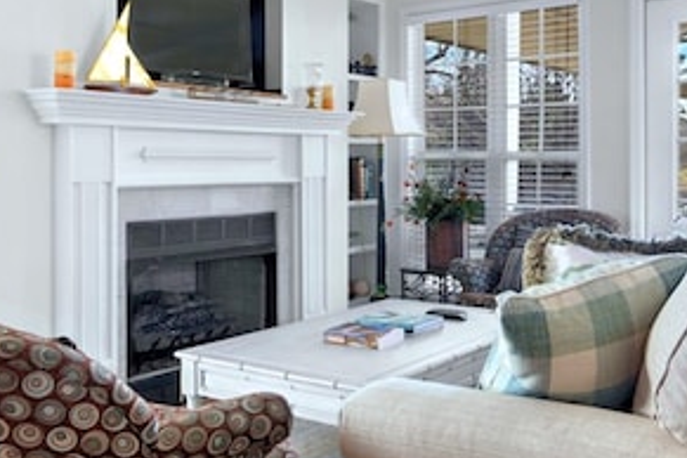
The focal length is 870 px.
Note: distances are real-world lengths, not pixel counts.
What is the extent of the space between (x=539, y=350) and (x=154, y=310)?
2.71 metres

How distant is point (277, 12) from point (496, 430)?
3258 millimetres

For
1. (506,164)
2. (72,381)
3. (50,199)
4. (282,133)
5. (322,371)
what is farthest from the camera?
(506,164)

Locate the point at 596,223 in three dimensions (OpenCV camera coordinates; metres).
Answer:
(1.34, -0.03, 4.56)

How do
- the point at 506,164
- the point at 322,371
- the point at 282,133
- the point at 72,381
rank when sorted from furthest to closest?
the point at 506,164, the point at 282,133, the point at 322,371, the point at 72,381

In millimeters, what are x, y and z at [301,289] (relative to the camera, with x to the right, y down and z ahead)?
(-213, 301, 4522)

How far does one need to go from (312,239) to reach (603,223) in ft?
5.04

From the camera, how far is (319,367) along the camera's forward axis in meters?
2.65

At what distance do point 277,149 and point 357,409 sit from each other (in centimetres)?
270

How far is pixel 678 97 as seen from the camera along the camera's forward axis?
455 cm

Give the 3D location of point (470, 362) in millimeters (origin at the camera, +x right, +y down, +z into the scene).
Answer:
(426, 438, 2917)

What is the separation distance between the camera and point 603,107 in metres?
4.76

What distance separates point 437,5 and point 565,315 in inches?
161

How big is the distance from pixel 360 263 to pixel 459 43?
60.4 inches

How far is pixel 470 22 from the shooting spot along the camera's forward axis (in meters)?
5.36

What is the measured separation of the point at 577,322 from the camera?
5.38 feet

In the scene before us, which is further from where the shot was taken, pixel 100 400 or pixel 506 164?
pixel 506 164

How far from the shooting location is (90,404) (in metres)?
1.62

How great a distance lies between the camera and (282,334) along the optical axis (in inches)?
124

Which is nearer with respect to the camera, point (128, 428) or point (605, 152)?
point (128, 428)

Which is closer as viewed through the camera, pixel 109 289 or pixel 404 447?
pixel 404 447

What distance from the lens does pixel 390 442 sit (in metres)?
1.76

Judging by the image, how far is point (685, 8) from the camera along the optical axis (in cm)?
448
